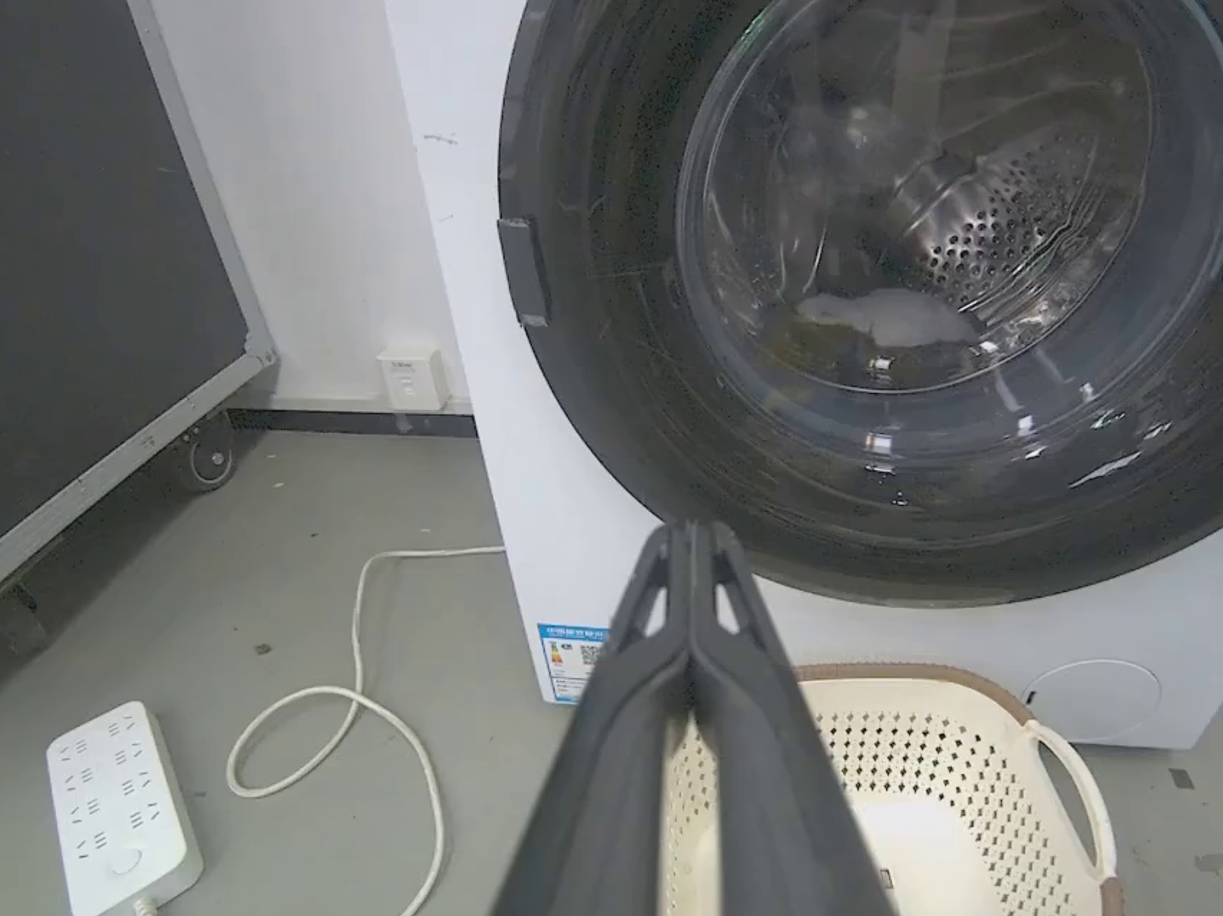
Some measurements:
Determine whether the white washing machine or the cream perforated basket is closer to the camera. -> the white washing machine
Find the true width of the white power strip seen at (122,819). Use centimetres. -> approx. 10.7cm
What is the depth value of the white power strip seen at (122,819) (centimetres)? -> approx. 61.3cm
